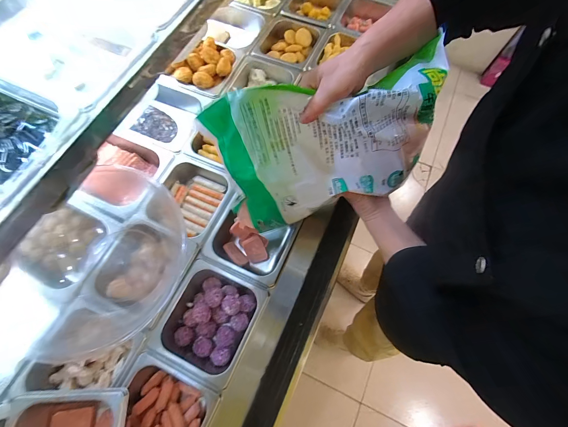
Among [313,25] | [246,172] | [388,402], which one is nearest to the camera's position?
[246,172]

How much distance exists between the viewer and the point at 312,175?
0.42m

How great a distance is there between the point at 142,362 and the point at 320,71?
524 mm

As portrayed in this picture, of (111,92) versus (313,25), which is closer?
(111,92)

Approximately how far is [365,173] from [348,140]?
2.43 inches

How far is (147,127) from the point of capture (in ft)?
2.26

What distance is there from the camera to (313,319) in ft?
1.59

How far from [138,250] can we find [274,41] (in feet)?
2.17

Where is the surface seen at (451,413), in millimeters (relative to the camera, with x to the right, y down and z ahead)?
(654, 780, 1062)

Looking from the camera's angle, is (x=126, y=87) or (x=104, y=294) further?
(x=104, y=294)

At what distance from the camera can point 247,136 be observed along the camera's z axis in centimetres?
39.5

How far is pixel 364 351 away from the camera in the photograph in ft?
2.79

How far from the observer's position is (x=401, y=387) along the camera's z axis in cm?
110.9

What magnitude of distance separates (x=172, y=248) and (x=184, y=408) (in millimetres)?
284

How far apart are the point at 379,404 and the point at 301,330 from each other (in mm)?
891

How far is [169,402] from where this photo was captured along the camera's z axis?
0.46 m

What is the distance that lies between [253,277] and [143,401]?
0.27m

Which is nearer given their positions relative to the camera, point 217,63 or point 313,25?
point 217,63

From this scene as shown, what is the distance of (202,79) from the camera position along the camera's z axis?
0.67 meters

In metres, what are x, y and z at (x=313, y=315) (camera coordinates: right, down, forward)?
(0.052, 0.182, 0.487)

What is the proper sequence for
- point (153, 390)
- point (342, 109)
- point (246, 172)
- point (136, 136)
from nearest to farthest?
point (342, 109)
point (246, 172)
point (153, 390)
point (136, 136)

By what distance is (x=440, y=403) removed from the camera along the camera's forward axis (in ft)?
3.55

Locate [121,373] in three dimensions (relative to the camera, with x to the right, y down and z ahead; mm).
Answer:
(-272, 267, 454)
